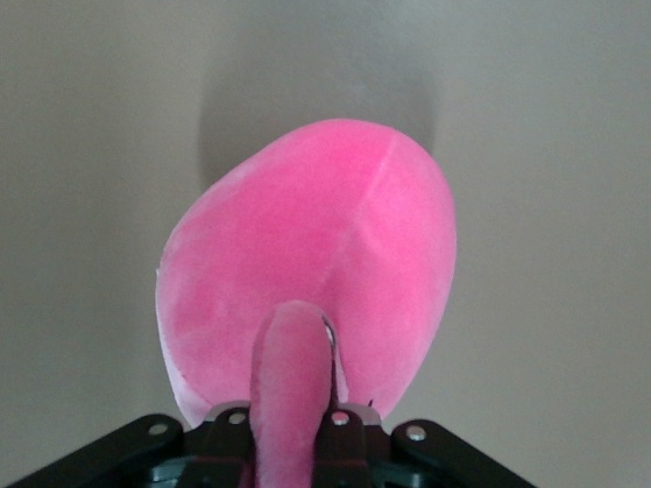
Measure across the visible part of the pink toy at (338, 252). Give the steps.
Real size ≈ 15.0 cm
Endpoints: (190, 423), (425, 154)
Size in the image = √((425 − 190)² + (423 − 154)²) = 357 px
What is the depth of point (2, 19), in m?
0.26
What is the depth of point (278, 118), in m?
0.28
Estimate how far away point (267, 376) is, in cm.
11.9
